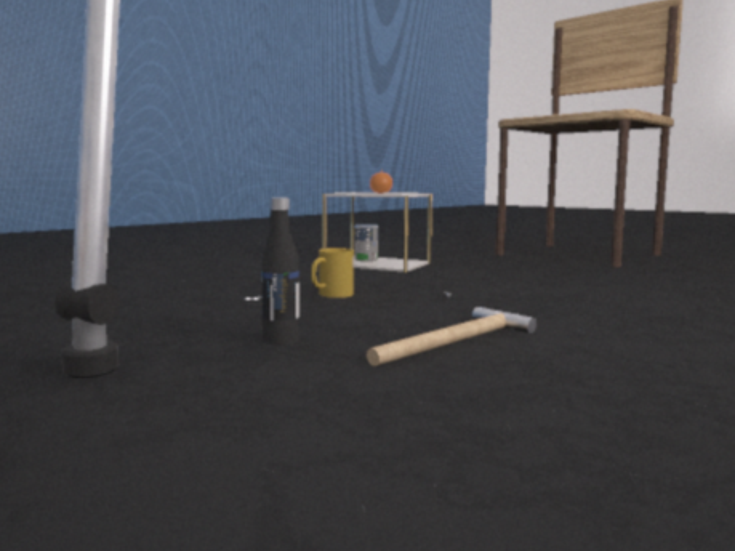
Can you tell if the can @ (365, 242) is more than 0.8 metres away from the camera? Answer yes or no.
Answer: Yes.
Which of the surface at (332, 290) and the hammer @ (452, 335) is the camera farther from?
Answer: The surface at (332, 290).
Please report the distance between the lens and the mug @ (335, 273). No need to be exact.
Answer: ~1.28 metres.
